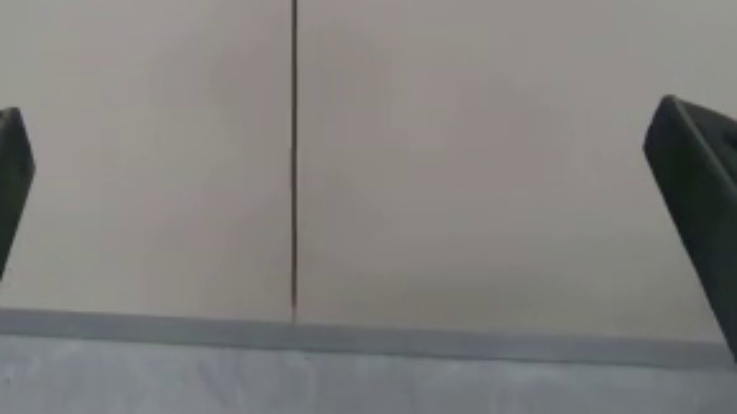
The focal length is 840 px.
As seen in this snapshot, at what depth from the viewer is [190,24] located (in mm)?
544

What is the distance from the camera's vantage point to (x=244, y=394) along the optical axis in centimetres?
81.6

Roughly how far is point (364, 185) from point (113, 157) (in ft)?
0.641

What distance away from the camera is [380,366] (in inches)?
33.41

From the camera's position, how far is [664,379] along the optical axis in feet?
2.840

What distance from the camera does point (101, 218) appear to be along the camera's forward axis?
66.9cm

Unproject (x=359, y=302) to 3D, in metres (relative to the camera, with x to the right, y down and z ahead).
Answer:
(-0.010, 0.085, 0.745)

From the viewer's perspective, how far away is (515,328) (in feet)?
2.517

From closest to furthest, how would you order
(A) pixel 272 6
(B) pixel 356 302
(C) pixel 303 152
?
(A) pixel 272 6 → (C) pixel 303 152 → (B) pixel 356 302

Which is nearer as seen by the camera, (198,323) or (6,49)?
(6,49)

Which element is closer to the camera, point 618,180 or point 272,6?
point 272,6

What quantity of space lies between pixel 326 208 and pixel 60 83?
0.227 metres

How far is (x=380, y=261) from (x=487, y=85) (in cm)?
19.5

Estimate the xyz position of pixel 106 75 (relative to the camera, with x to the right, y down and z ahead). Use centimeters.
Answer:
(-18.7, -9.4, 57.1)

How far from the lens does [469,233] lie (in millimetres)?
684

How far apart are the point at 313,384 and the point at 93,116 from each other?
14.46 inches

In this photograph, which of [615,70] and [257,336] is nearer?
[615,70]

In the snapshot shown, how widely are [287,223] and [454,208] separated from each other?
134 millimetres

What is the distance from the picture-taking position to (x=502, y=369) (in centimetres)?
86.1

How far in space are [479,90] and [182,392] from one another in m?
0.433

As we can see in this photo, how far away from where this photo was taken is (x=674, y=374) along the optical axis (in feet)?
2.859

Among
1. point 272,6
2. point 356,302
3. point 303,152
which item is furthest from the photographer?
point 356,302

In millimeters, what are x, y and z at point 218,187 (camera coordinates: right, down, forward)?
(-120, -15, 648)
